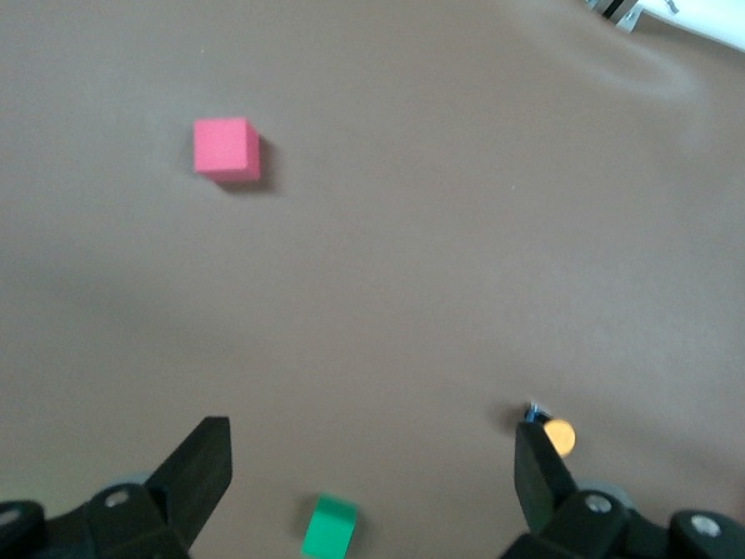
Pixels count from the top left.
Input: How far should you strafe to line up with the green cube @ (331, 527) in mm? No need to be exact.
Output: Left: 71 millimetres
Input: What forward distance along the gripper's pointing direction separates the fingertips from the green cube @ (331, 527) in mm? No need to be exact.
Output: 355 millimetres
